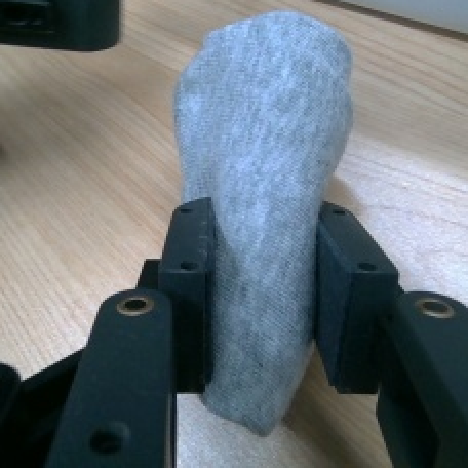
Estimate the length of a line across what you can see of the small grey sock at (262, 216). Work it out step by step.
Real span ≈ 8.3 cm
Edges: (262, 15), (262, 434)
Apparent span = 434 - 15 = 419 px
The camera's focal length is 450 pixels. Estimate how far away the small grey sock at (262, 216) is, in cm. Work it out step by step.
Distance from the camera = focal length · real span / apparent span = 450 · 8.3 / 419 = 8.9 cm
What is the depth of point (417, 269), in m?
0.112
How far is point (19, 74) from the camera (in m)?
0.219
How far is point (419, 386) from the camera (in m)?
0.058
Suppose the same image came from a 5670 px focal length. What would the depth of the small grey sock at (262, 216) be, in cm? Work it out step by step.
Distance from the camera = focal length · real span / apparent span = 5670 · 8.3 / 419 = 112.3 cm
